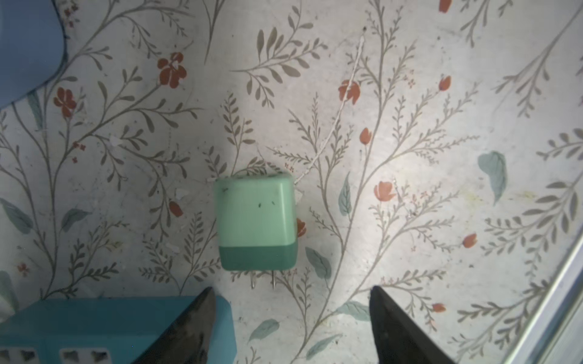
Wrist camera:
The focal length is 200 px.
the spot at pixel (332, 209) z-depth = 125 millimetres
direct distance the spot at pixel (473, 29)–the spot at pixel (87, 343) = 268 millimetres
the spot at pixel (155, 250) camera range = 141 millimetres
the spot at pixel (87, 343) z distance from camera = 120 millimetres
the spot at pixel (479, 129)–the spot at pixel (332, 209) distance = 89 millimetres
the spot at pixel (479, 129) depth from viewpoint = 111 millimetres
